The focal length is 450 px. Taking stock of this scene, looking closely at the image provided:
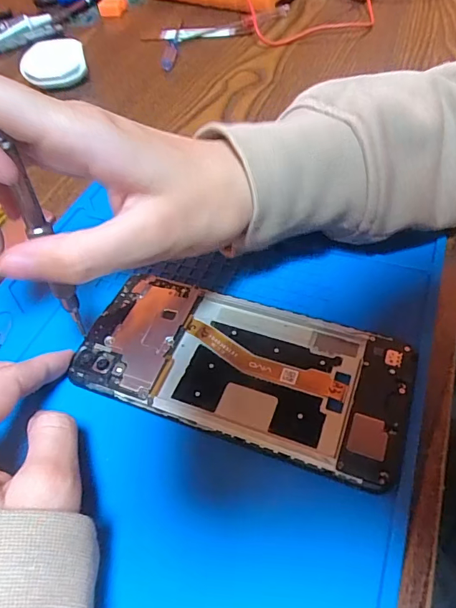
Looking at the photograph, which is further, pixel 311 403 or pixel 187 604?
pixel 311 403

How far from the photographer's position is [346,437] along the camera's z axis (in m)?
0.180

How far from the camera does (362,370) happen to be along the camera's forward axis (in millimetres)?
199

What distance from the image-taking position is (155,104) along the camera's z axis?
1.257 feet

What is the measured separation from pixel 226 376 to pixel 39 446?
3.27 inches

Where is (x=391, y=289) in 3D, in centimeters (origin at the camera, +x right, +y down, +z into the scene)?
(8.6, -0.7, 23.5)

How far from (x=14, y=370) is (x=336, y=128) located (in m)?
0.184

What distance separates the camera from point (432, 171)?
0.748ft

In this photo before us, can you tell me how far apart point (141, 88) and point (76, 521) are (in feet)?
1.225

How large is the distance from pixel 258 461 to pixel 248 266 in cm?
11.0

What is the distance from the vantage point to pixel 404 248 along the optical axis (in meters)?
0.253

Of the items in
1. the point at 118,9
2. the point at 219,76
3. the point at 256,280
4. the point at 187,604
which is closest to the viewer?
the point at 187,604

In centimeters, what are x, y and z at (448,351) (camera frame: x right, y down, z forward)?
(10.3, 2.2, 20.9)

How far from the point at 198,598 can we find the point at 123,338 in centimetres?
11.4

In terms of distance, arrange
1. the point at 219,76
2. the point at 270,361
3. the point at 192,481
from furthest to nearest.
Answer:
the point at 219,76, the point at 270,361, the point at 192,481

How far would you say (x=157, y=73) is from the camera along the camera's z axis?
419mm

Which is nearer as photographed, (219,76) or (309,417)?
(309,417)

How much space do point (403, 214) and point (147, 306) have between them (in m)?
0.137

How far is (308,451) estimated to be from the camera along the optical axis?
178mm

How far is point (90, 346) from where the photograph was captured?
0.715ft

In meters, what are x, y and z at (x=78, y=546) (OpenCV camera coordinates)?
(-0.046, 0.075, 0.138)

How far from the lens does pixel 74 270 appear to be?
157 millimetres

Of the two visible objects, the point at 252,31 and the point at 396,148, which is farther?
the point at 252,31
